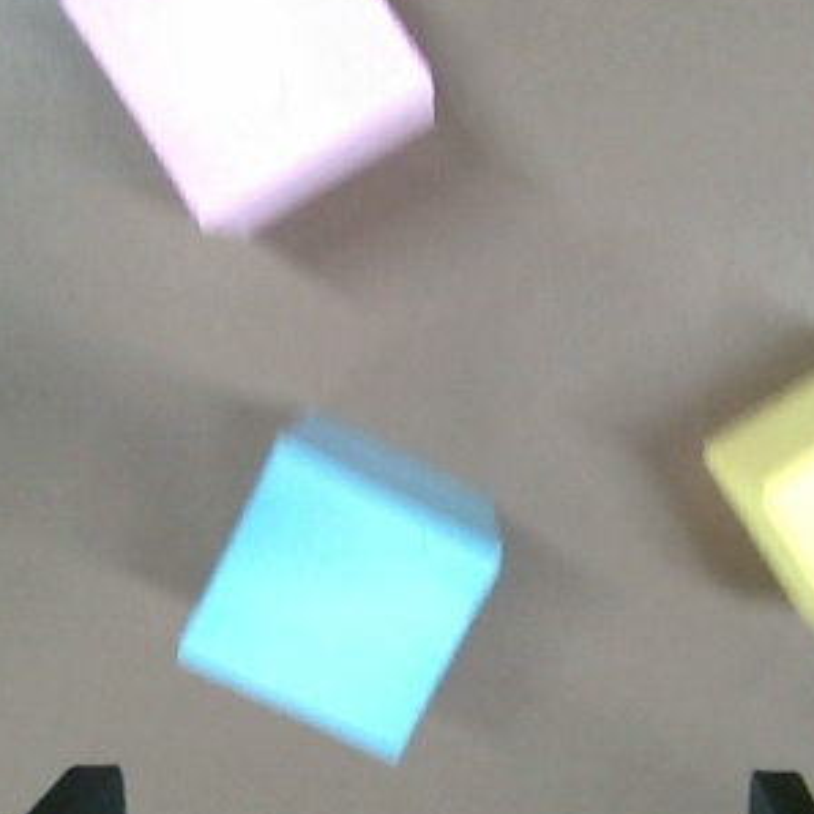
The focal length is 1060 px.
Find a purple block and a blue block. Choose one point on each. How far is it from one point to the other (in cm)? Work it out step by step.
Purple block: pixel (249, 42), depth ~ 23.7 cm
Blue block: pixel (359, 569), depth ~ 25.3 cm
Gap across the image ~ 12.3 cm
Depth gap = 25.3 - 23.7 = 1.6 cm
Distance = sqrt(gap across the image**2 + depth gap**2) = sqrt(12.3**2 + 1.6**2) = 12.4 cm
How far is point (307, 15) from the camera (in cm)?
23.7
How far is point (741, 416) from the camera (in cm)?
31.8
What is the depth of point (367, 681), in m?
0.258
